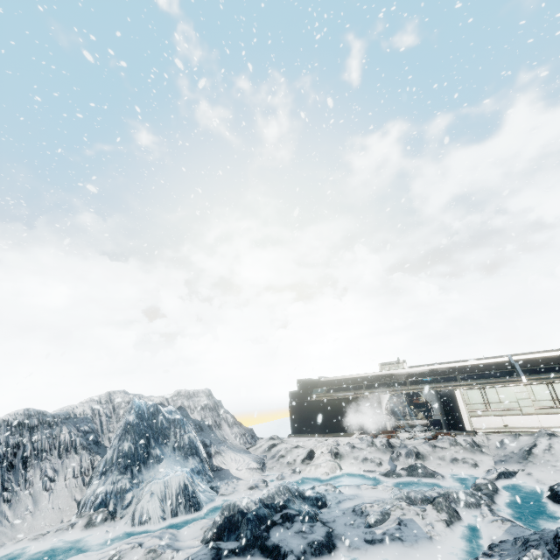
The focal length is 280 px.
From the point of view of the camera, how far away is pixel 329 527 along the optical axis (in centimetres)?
988

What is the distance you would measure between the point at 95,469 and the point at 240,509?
431 inches

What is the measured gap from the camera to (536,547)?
274 inches

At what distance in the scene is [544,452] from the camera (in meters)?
14.2

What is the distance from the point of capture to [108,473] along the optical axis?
604 inches

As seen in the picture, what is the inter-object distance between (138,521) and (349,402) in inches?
658

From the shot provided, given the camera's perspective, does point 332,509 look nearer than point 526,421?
Yes

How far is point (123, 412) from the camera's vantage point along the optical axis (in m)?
21.1

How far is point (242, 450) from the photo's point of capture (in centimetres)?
2178

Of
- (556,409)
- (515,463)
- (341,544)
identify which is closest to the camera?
(341,544)

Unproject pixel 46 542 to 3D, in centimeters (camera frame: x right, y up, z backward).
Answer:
(-949, -1066, -1139)

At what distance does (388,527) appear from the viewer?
9.52 meters

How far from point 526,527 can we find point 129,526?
595 inches

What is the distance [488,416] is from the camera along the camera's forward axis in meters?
18.8

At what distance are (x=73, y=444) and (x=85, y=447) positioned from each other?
68 centimetres

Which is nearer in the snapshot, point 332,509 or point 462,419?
point 332,509

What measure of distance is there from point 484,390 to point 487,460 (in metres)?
5.31

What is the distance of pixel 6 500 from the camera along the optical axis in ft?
43.2

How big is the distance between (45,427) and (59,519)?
5.71 meters

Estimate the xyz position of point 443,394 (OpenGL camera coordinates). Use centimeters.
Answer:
(1198, -839, -2056)

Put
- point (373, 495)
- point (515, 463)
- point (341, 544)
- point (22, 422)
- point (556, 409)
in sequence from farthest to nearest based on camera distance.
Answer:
point (556, 409)
point (22, 422)
point (515, 463)
point (373, 495)
point (341, 544)

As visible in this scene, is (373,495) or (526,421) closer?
(373,495)

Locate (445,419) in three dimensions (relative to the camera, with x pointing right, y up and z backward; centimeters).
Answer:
(1184, -997, -2000)
